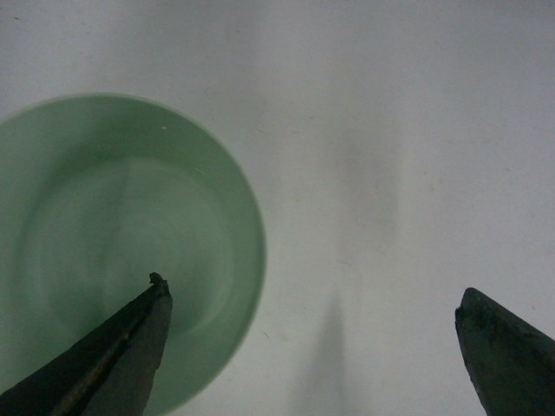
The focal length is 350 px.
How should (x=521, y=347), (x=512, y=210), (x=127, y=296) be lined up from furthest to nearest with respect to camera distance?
(x=512, y=210)
(x=127, y=296)
(x=521, y=347)

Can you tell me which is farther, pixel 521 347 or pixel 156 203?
pixel 156 203

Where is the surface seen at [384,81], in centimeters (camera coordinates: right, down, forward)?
(5.2, -7.1, 18.4)

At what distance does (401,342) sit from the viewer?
0.17 metres

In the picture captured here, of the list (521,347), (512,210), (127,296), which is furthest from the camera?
(512,210)

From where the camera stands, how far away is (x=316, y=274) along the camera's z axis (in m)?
0.17

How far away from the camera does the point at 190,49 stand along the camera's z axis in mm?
172

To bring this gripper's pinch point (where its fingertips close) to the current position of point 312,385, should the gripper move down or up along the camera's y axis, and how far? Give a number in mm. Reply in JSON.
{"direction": "down", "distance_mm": 54}

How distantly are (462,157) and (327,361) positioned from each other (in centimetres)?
12.5

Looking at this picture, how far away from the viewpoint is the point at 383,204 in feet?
0.57

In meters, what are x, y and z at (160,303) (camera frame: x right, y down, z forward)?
(-0.032, 0.022, 0.089)

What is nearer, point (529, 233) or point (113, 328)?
point (113, 328)

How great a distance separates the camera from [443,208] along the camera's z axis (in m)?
0.18

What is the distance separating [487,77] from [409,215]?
93 mm

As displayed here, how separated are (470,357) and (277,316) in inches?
3.40

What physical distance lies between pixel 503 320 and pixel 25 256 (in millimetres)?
177

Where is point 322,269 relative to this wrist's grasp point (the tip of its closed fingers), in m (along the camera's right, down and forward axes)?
(0.008, 0.002, 0.065)

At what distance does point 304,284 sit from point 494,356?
0.09 meters

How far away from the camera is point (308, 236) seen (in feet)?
0.55

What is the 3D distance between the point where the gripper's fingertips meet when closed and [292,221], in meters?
0.07

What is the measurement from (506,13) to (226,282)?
0.22m

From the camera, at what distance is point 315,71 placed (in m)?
0.18

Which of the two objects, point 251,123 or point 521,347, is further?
point 251,123

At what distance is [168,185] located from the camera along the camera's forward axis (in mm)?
160

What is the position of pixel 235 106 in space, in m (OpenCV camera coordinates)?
(-0.025, -0.054, 0.171)

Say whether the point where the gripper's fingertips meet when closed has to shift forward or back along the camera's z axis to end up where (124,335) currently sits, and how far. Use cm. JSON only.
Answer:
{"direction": "back", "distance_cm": 2.6}

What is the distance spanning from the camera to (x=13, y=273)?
14.6cm
